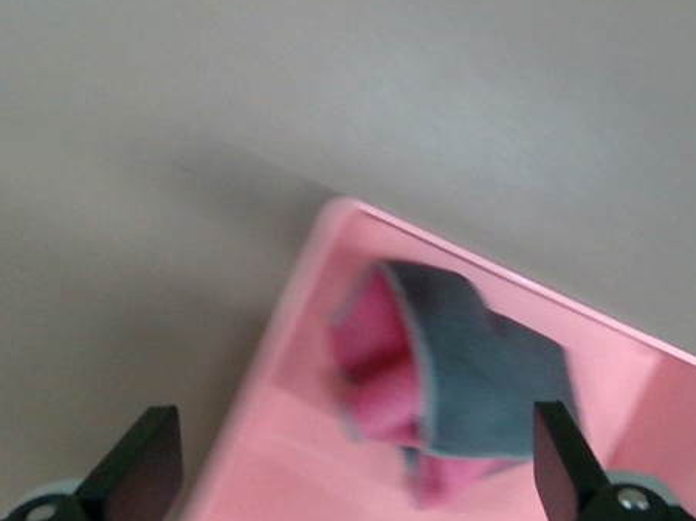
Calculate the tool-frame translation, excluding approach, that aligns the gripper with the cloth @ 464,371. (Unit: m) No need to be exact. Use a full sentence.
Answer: The alignment correction needed for the cloth @ 464,371 in the tool frame is 0.05 metres to the right and 0.06 metres down.
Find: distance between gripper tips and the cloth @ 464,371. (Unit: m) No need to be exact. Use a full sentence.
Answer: The distance from the fingertips to the cloth @ 464,371 is 0.19 metres.
